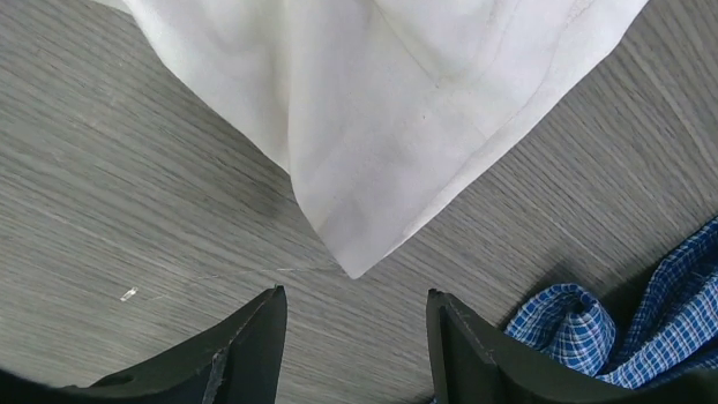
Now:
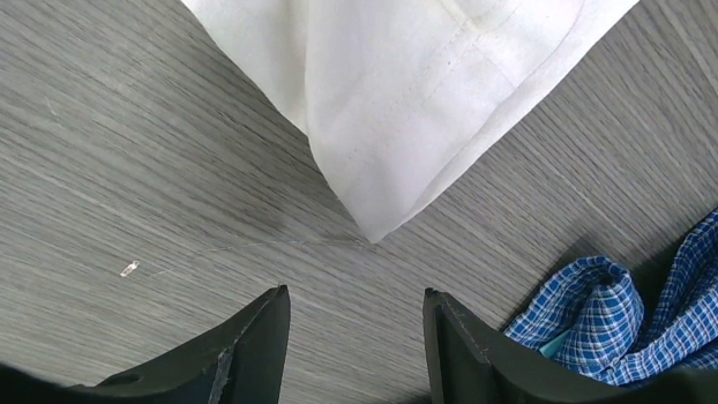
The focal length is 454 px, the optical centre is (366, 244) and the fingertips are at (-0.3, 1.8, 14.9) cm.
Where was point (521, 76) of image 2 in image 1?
[492, 129]
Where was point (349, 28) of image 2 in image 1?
[329, 87]
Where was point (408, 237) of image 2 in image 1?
[390, 264]
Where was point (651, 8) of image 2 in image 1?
[623, 57]
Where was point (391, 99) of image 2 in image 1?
[370, 151]
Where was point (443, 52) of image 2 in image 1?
[419, 107]
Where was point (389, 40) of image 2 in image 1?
[368, 97]
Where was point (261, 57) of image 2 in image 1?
[248, 114]
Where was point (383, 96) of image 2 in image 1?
[362, 148]
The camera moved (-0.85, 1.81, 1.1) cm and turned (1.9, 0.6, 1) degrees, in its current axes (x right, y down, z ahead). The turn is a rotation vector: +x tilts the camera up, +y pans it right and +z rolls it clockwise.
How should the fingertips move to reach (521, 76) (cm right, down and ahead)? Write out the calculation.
Match in image 1: (492, 129)
Lens distortion: small
With the camera's turn undone = (492, 129) rotated by (-1.9, -0.6, -1) degrees = (484, 143)
Parallax in y = 143 - 76 = 67 px
Pixels from centre = 143 - 244 = -101 px
Depth = (focal length · move down - pixels from centre · move ahead) / parallax = (454 · 1.81 - (-101) · 1.1) / 67 = (821.74 - (-111.1)) / 67 = 932.84 / 67 = 13.9 cm
Right of the camera = (x - centre x) · depth / focal length = (521 - 366) · 13.9 / 454 = 4.7 cm
Down from the camera = (y - centre y) · depth / focal length = (76 - 244) · 13.9 / 454 = -5.1 cm
Offset = (right, down, depth) - fingertips = (4.7, -5.1, 13.9) - (-0.3, 1.8, 14.9) = (5.0, -6.9, -1.0) cm
Between the fingers? no
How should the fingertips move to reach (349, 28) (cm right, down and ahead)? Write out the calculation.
Match in image 1: (329, 87)
Lens distortion: small
With the camera's turn undone = (329, 87) rotated by (-1.9, -0.6, -1) degrees = (322, 104)
Parallax in y = 104 - 28 = 76 px
Pixels from centre = 104 - 244 = -140 px
Depth = (focal length · move down - pixels from centre · move ahead) / parallax = (454 · 1.81 - (-140) · 1.1) / 76 = (821.74 - (-154)) / 76 = 975.74 / 76 = 12.8 cm
Right of the camera = (x - centre x) · depth / focal length = (349 - 366) · 12.8 / 454 = -0.5 cm
Down from the camera = (y - centre y) · depth / focal length = (28 - 244) · 12.8 / 454 = -6.1 cm
Offset = (right, down, depth) - fingertips = (-0.5, -6.1, 12.8) - (-0.3, 1.8, 14.9) = (-0.2, -7.9, -2.1) cm
Between the fingers? no
